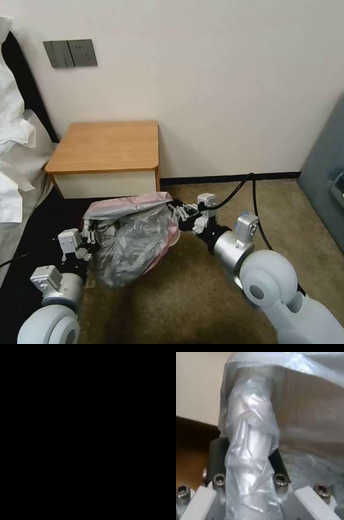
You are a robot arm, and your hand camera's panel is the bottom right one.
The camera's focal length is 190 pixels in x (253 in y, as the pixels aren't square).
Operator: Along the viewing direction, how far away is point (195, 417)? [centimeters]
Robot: Depth: 30.9 centimeters.
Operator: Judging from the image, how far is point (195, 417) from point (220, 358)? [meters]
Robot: Roughly 0.089 meters.
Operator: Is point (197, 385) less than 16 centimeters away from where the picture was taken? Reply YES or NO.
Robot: NO
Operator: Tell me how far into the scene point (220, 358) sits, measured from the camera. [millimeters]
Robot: It's roughly 272 millimeters from the lens.
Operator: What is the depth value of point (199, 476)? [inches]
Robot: Approximately 20.5 inches.
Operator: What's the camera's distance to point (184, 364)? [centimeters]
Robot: That's 26.7 centimeters.
